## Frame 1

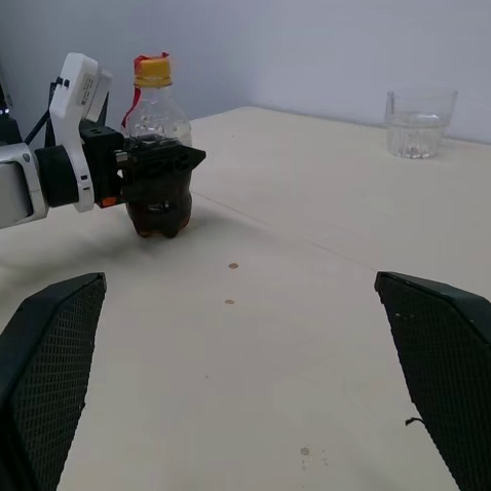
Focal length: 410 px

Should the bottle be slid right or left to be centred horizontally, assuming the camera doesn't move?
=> right
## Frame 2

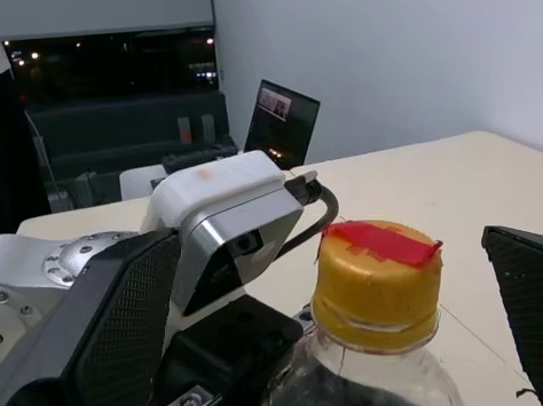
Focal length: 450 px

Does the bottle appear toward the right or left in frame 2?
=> right
